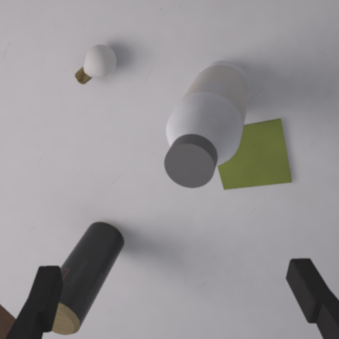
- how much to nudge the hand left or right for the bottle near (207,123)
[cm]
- Roughly 3.0 cm to the right for the bottle near (207,123).
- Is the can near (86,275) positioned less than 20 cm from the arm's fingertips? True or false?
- False.
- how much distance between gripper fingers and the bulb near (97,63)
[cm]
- My estimate: 24.3 cm.
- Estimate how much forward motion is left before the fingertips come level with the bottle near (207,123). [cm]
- Close to 11.5 cm.
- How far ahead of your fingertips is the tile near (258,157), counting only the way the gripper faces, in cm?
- The tile near (258,157) is 21.6 cm ahead.
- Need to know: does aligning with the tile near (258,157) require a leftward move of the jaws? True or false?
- False.
